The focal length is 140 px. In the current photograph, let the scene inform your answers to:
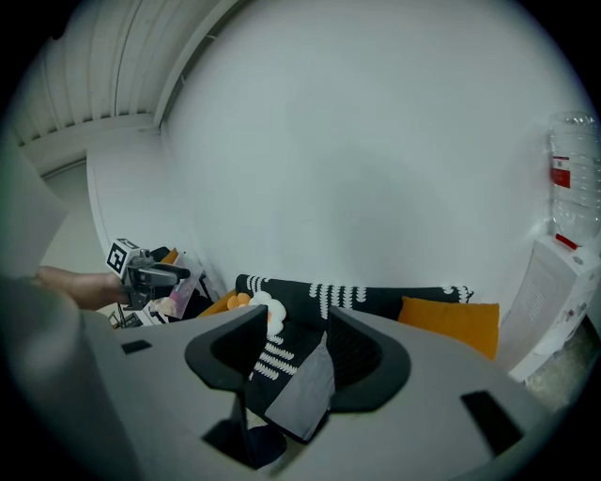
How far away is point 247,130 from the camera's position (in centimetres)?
63.7

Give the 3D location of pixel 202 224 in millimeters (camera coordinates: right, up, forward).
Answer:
(-985, 150, 1276)

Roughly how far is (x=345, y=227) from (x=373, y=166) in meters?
0.266

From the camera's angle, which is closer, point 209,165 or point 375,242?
point 375,242

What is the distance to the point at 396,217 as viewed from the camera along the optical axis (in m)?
0.471

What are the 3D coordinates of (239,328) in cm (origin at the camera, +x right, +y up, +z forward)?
(-3.6, -5.4, 7.4)

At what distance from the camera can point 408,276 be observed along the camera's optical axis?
51.8 centimetres

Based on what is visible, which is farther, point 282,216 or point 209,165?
point 209,165

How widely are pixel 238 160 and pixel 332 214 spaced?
64.4 centimetres

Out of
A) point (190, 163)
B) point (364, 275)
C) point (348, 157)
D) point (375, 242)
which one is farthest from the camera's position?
point (190, 163)

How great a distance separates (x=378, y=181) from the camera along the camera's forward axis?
1.504 feet

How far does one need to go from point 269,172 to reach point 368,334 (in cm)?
74.9

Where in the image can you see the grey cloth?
(305, 399)

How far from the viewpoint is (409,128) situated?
33.1 cm

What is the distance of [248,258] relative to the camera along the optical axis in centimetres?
104.9

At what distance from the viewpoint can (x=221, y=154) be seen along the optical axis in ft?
2.636

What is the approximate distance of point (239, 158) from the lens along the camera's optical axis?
0.735m

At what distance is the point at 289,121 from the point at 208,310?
1387mm
